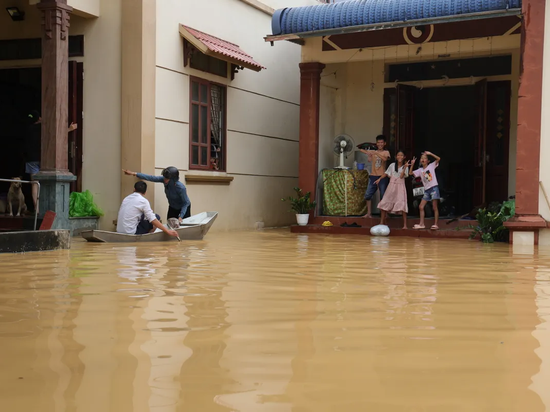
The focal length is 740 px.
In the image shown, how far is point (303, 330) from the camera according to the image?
163 inches

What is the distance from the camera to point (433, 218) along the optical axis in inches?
549

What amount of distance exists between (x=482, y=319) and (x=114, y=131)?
344 inches

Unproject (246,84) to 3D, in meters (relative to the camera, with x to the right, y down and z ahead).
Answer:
(-0.58, -2.48, 15.07)

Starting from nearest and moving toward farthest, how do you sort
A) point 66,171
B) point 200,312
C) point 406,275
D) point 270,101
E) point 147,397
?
point 147,397 < point 200,312 < point 406,275 < point 66,171 < point 270,101

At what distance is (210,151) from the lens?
548 inches

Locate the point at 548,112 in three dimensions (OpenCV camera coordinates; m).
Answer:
(4.02, -1.38, 10.89)

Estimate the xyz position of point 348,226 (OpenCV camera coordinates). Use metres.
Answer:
(1.43, 0.40, 14.34)

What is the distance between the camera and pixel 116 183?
12138 mm

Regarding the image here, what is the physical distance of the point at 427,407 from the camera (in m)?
2.77

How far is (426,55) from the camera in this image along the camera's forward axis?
13905mm

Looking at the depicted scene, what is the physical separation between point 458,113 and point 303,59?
658 cm

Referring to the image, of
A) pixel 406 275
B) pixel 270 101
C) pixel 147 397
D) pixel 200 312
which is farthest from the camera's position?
pixel 270 101

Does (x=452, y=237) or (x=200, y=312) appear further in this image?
(x=452, y=237)

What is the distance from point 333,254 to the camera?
9.30 m

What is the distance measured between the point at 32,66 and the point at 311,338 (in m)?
10.4

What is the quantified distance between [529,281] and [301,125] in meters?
8.81

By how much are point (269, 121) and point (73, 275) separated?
1005cm

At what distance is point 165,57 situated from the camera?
12.5 metres

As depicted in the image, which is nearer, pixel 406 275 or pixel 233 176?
pixel 406 275

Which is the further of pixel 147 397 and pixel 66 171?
pixel 66 171

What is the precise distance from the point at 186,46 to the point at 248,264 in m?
6.38

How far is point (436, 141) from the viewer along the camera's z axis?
2025 centimetres
